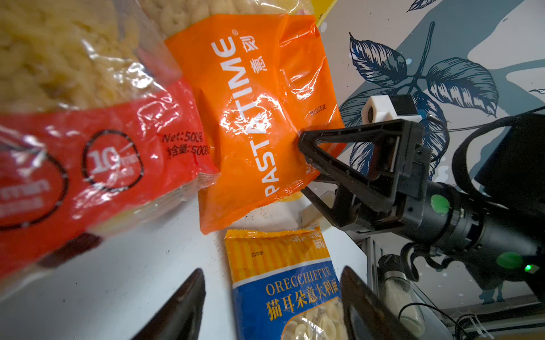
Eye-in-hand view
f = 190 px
Distance, please: fingertips to the orecchiette bag @ (286, 294).
roughly 16.3 centimeters
Project the fingertip-to-orange PASTATIME bag @ (252, 61) vector onto the approach axis: how long is it?
roughly 10.8 centimeters
How much left-right adjustment before the fingers are lined up with the orange PASTATIME bag @ (252, 61)?
left by 1.2 centimeters
Self-check: in my camera frame, up or down to aim at the orange PASTATIME bag @ (252, 61)?
up
